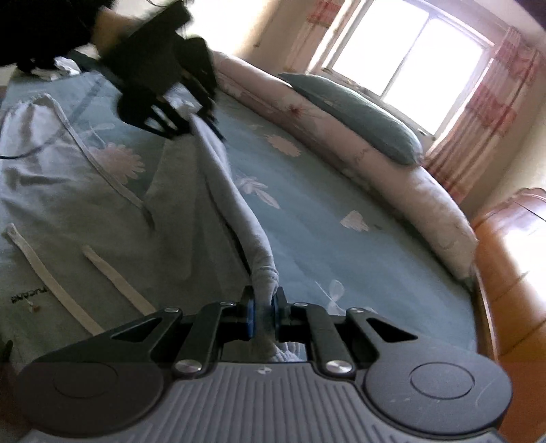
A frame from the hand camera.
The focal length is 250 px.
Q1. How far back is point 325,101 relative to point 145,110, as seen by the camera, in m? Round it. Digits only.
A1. 0.70

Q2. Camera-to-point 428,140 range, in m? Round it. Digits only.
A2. 1.84

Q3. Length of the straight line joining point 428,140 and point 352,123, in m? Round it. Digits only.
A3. 1.53

